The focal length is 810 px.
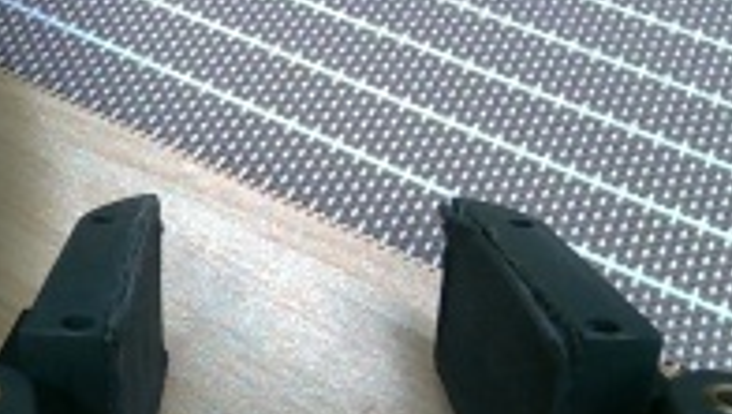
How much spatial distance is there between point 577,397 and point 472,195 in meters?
0.06

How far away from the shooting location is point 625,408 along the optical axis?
0.07 metres

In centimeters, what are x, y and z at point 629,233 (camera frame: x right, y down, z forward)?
(3.8, 0.4, 12.6)

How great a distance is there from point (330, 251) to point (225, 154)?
0.076ft

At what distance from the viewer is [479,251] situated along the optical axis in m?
0.09

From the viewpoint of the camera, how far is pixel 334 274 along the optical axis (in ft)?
0.38

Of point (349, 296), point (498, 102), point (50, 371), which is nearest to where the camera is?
point (50, 371)

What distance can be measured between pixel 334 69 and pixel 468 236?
54 mm

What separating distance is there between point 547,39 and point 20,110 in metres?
0.09

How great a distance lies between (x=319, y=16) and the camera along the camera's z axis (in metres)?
0.14

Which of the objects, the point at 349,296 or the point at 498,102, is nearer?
the point at 349,296

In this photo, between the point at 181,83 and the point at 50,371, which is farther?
the point at 181,83

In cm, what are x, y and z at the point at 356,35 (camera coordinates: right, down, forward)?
(-0.2, -2.9, 14.1)

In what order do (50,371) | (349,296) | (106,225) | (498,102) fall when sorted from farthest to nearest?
1. (498,102)
2. (349,296)
3. (106,225)
4. (50,371)

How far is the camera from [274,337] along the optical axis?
0.11 m

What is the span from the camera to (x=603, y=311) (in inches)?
2.98

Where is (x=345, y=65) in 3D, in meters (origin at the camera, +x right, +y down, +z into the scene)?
(-0.004, -0.024, 0.138)

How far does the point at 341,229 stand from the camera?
0.12 m

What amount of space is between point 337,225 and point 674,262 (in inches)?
1.91

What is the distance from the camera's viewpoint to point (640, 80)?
0.470ft

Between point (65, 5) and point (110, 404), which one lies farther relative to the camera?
point (65, 5)

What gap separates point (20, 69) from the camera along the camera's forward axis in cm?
13.0

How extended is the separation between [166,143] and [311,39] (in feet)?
0.11
